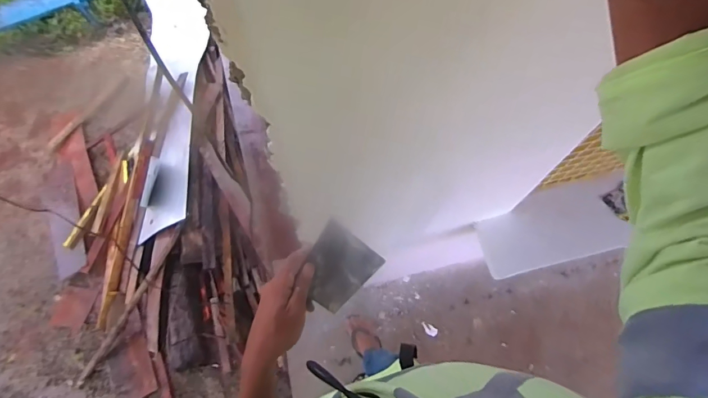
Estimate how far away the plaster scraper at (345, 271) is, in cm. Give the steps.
Opposite edges: (362, 242), (307, 310)
Physical span ≈ 11.5 cm
Span in the image = √((362 - 307)² + (310 - 242)²) = 87 px
Focal length ≈ 400 px
Distance from the camera = focal length · physical span / span in the image = 400 · 11.5 / 87 = 52.9 cm
